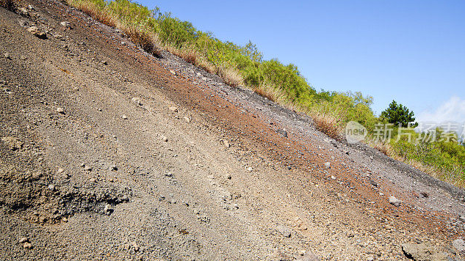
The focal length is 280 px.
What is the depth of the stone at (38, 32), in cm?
493.8
